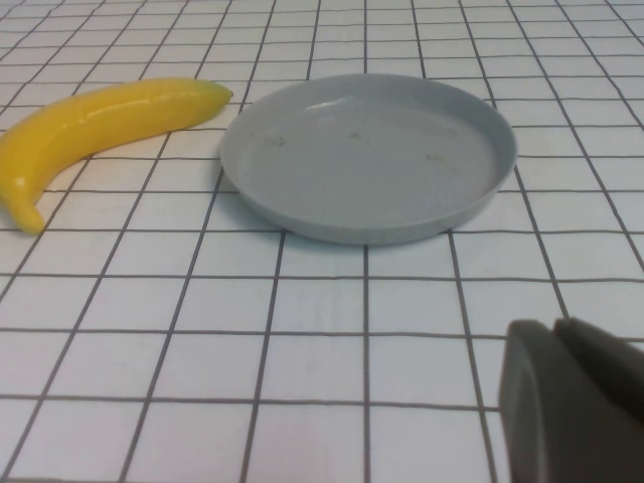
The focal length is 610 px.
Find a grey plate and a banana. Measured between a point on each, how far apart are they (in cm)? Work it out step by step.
Grey plate: at (366, 152), depth: about 42.3 cm
Banana: at (100, 115), depth: about 41.3 cm
Offset across the image: about 18.1 cm
Depth offset = 42.3 - 41.3 = 1.0 cm
Straight-line distance = sqrt(offset across the image^2 + depth offset^2) = sqrt(18.1^2 + 1.0^2) = 18.1 cm
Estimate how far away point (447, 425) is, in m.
0.26
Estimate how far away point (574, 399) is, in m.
0.08
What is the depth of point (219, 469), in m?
0.25
